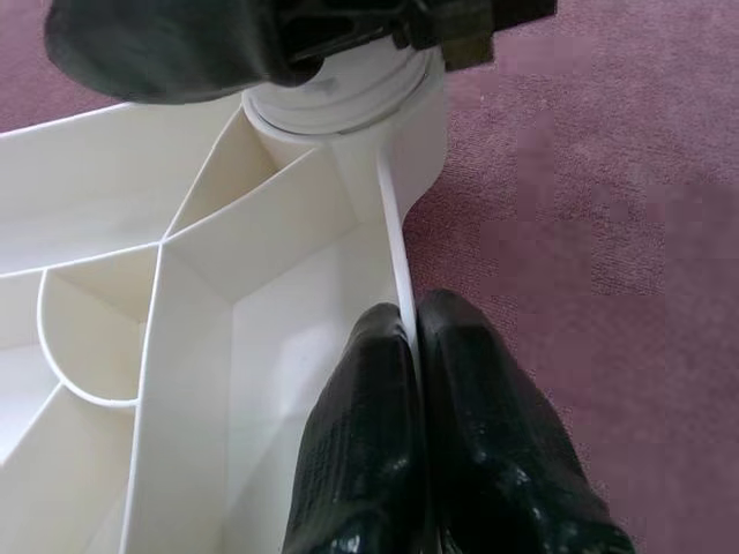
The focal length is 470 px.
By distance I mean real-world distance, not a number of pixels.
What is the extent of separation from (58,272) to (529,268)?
16.0cm

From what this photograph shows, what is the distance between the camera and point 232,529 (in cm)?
12.4

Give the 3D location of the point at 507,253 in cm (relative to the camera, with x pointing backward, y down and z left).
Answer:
(-17.5, -0.9, -5.0)

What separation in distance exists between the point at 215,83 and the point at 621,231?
0.145 m

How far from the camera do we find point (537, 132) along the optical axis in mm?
202

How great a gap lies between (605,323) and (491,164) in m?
0.082

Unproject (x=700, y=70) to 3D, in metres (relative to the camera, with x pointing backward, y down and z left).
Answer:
(-0.194, -0.086, -0.136)

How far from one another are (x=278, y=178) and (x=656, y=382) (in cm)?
12.7

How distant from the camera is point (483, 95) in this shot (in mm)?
218

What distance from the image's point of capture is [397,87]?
121mm

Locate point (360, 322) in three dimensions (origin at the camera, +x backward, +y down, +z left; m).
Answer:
(-0.083, 0.008, 0.002)

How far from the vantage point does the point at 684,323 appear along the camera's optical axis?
0.476ft

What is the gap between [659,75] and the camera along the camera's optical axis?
0.199 metres

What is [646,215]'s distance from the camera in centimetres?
16.8

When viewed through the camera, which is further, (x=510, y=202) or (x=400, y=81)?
(x=510, y=202)

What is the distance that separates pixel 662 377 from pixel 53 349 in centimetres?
18.3

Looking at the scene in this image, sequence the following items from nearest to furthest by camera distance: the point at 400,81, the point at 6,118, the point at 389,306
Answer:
1. the point at 389,306
2. the point at 400,81
3. the point at 6,118

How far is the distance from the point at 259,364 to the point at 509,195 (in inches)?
4.56

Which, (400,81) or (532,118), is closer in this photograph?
(400,81)

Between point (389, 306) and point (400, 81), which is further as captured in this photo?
point (400, 81)

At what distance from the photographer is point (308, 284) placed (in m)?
0.161

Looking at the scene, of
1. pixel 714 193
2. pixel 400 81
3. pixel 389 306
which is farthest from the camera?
pixel 714 193

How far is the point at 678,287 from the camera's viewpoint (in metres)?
0.151
